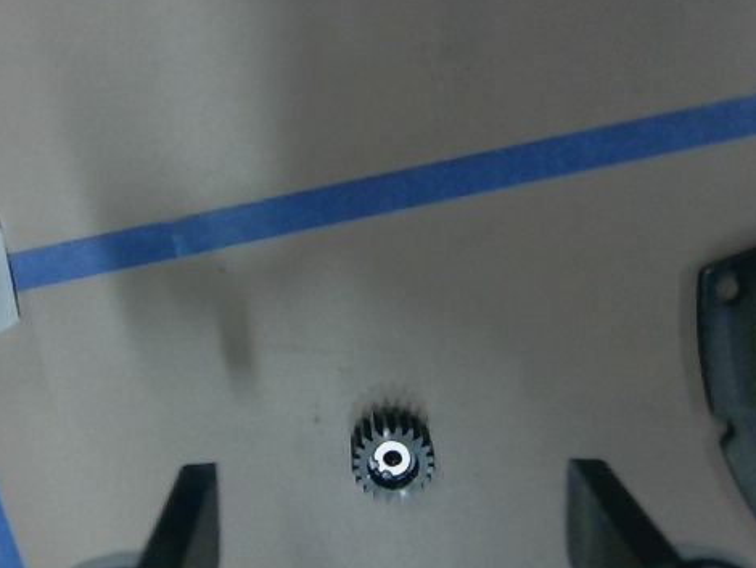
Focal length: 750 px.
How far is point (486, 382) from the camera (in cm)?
19.8
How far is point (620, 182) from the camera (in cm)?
18.7
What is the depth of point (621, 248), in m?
0.19
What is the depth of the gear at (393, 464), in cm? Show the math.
True size ≈ 2.3 cm
Opposite edges: (393, 407), (393, 496)
Apparent size = 496 - 407 = 89 px
Depth = focal length * true size / apparent size = 750 * 2.3 / 89 = 19.4 cm
